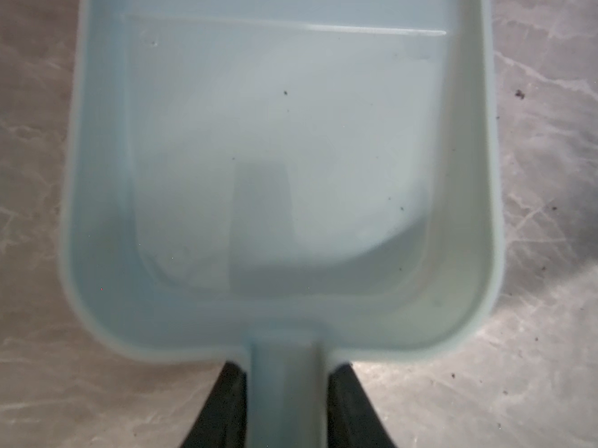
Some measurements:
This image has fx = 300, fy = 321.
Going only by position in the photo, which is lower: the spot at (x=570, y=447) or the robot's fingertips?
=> the spot at (x=570, y=447)
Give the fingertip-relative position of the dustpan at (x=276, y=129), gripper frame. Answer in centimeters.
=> left: 0.3 cm, then up: 5.6 cm, then forward: 4.2 cm
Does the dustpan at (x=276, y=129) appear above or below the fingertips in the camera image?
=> above
